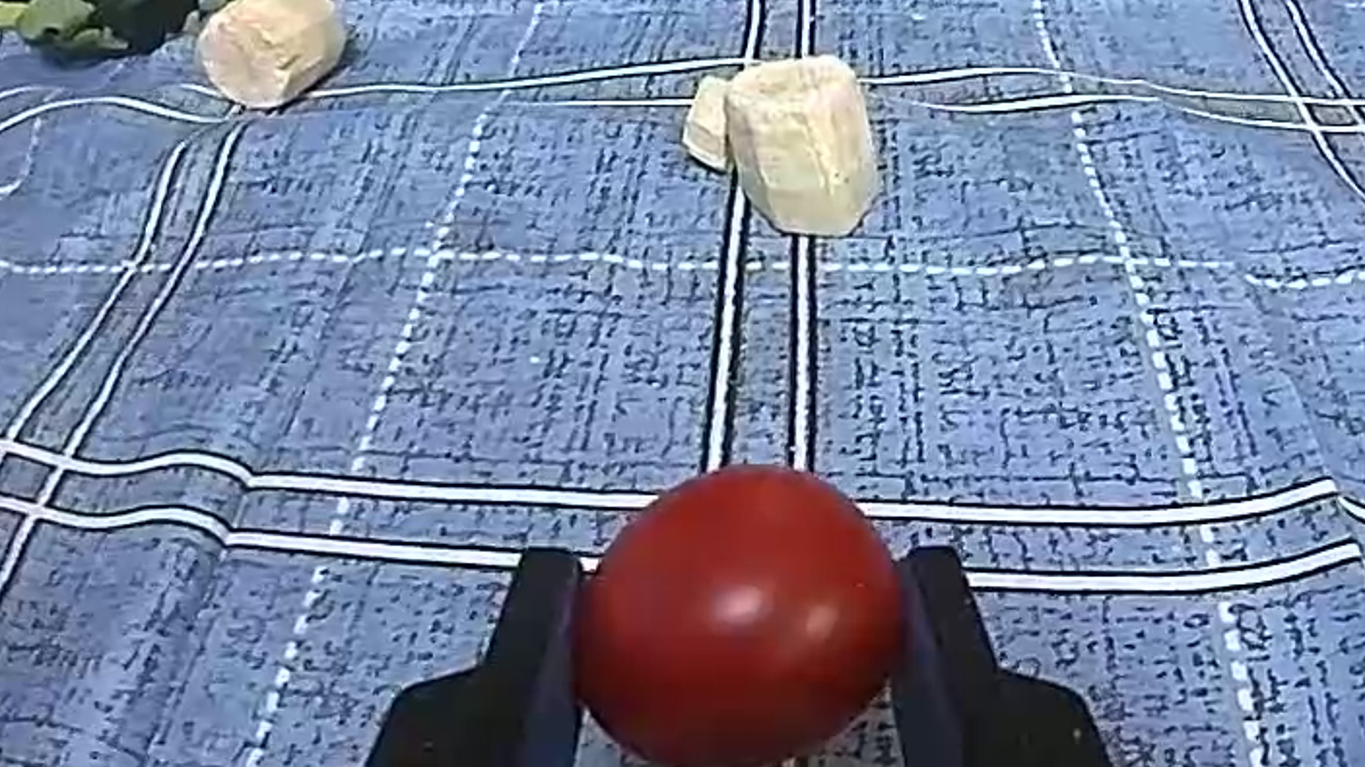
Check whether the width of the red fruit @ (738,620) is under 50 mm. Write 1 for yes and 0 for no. 1
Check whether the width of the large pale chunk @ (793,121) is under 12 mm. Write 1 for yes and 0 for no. 0
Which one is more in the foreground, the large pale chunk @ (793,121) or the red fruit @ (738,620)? the red fruit
